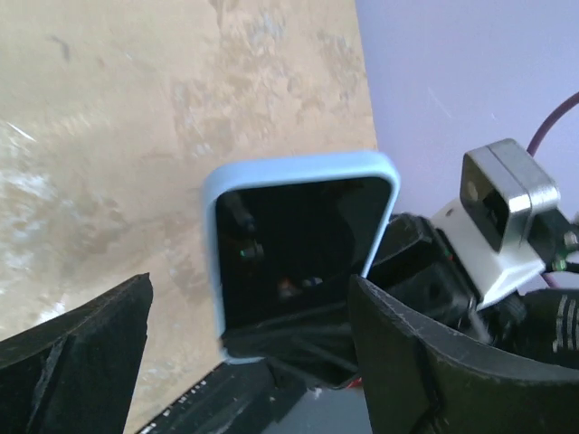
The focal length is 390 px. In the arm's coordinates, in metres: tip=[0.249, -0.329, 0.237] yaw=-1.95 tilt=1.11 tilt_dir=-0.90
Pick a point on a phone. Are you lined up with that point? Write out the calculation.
Phone: pixel (291, 245)
Going straight down, the gripper lands at: (209, 279)
Gap right in the image ≈ 0.019 m
Gap up in the image ≈ 0.014 m
Image right, in the arm's axes = (cos(yaw), sin(yaw)) = (cos(-1.95), sin(-1.95)) = (-0.370, -0.929)
Image up, in the arm's axes = (-sin(yaw), cos(yaw)) = (0.929, -0.370)
Move = gap right × image right + gap up × image up = 0.019 × (-0.370, -0.929) + 0.014 × (0.929, -0.370) = (0.006, -0.023) m
Target = tip + move = (0.249, -0.329) + (0.006, -0.023) = (0.255, -0.352) m
Length of the move = √(0.006² + (-0.023)²) = 0.024 m
Lined up (within 0.02 m)? 0.024 ≥ 0.02, so no
